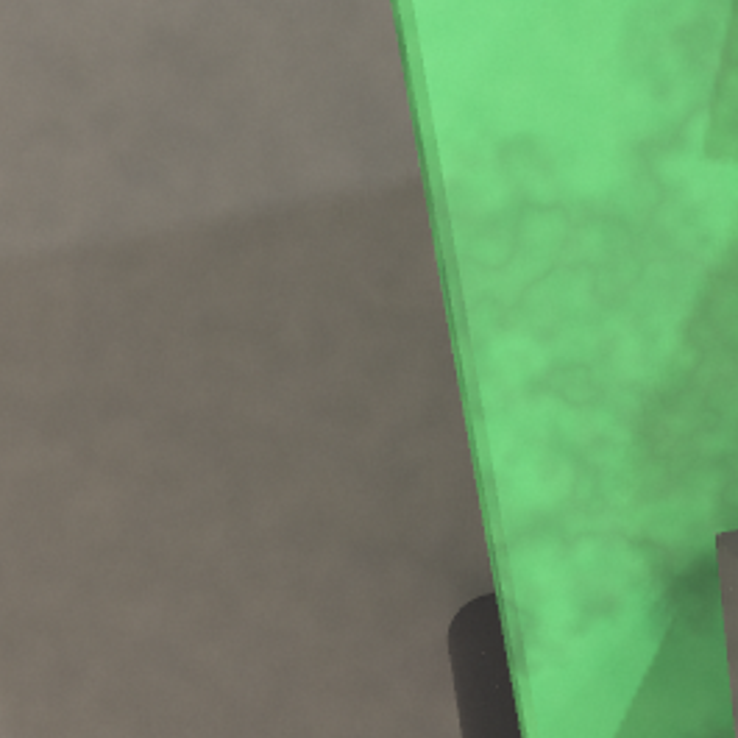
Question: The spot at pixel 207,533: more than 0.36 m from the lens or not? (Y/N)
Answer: Y

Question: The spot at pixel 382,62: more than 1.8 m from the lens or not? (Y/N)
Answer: N

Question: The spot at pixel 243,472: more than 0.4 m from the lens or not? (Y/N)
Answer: Y

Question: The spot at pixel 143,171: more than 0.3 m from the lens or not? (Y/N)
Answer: Y

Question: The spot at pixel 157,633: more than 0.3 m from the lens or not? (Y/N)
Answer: Y

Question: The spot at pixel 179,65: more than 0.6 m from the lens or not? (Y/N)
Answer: Y

